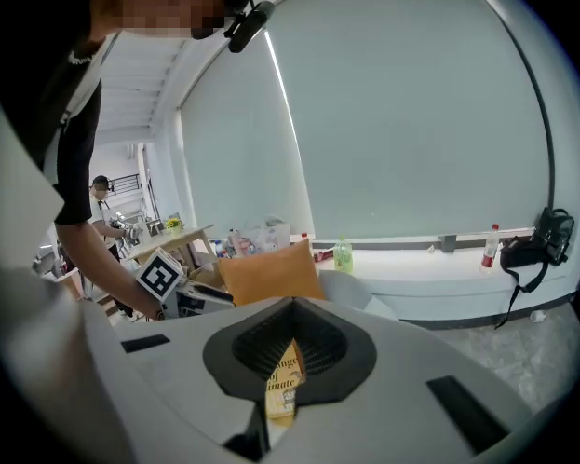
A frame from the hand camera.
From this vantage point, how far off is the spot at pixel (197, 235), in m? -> 1.14 m
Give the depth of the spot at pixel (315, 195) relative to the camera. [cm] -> 84 cm
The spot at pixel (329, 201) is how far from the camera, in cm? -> 81 cm
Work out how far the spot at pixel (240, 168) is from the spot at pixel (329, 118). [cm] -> 82 cm
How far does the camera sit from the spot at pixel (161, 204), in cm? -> 243 cm
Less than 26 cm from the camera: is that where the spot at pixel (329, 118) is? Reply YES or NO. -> NO
